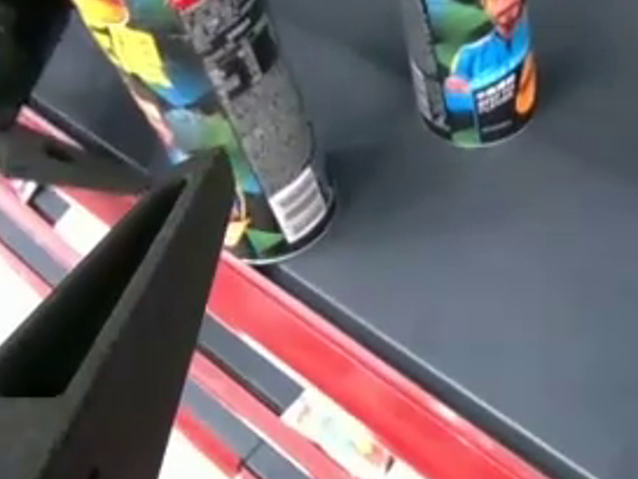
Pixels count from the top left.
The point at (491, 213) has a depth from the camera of 361 millimeters.
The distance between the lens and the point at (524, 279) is 334 millimeters.
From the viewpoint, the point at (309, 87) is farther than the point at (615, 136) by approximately 86 millimeters.
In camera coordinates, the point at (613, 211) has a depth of 343 millimeters.
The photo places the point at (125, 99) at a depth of 491 millimeters.
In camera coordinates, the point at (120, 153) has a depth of 456 millimeters.
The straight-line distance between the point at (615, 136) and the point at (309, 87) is 181 millimeters.
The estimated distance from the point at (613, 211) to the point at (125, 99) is 301 millimeters.
